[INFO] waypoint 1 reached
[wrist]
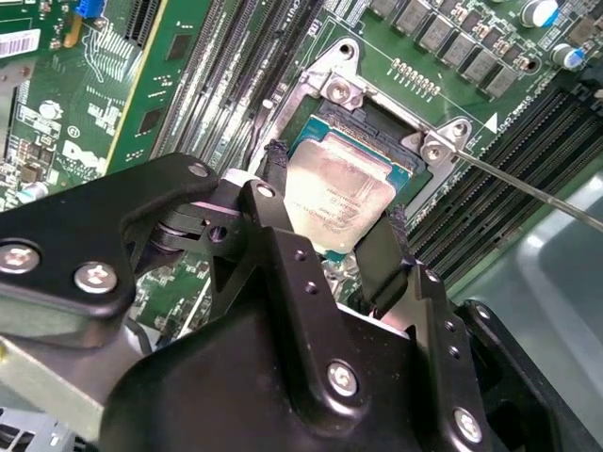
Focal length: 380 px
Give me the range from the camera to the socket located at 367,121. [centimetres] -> 15
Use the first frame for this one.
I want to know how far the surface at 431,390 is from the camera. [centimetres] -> 7
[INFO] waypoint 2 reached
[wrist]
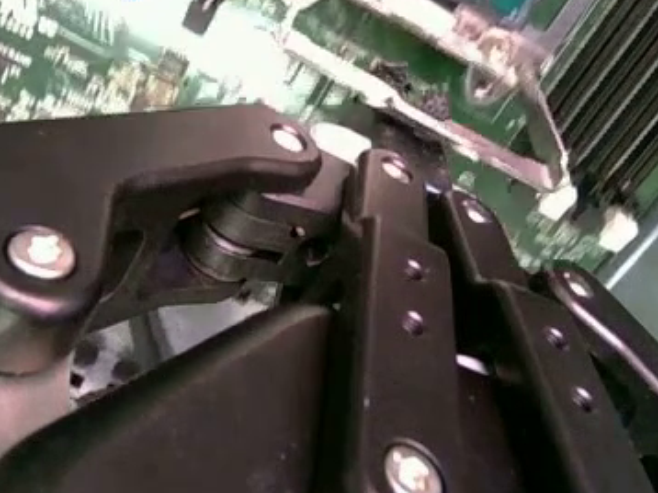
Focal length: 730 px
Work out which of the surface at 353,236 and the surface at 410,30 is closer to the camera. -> surface at 353,236
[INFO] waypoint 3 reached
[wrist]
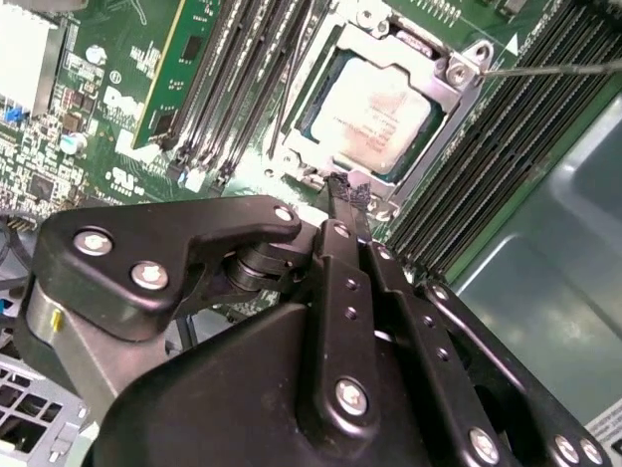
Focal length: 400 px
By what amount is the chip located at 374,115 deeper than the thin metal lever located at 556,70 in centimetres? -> 5
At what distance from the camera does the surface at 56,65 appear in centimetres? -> 18
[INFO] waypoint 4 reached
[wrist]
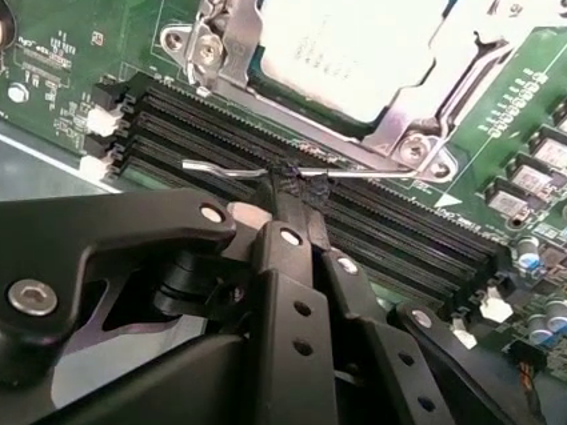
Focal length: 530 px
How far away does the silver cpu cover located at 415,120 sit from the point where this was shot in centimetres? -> 16
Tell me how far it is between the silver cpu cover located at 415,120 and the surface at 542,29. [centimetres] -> 4
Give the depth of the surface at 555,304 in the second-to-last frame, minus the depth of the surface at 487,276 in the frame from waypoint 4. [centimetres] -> -3
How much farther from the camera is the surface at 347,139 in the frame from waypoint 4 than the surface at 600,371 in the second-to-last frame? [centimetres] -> 4
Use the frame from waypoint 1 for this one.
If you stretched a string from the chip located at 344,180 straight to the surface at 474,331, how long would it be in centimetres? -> 7
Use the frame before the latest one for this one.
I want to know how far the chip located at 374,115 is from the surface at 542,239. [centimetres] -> 9
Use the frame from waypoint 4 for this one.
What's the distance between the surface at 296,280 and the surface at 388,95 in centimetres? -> 7
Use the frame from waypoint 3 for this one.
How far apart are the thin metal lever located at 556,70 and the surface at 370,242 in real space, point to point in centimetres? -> 8
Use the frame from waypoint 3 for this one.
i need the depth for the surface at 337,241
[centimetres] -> 12
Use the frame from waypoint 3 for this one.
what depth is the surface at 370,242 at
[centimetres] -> 13
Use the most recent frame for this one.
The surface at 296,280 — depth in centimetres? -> 10
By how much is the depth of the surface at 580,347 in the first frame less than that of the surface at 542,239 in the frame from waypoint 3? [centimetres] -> 4
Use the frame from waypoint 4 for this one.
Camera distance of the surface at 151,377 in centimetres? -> 7
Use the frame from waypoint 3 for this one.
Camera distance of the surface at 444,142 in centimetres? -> 19
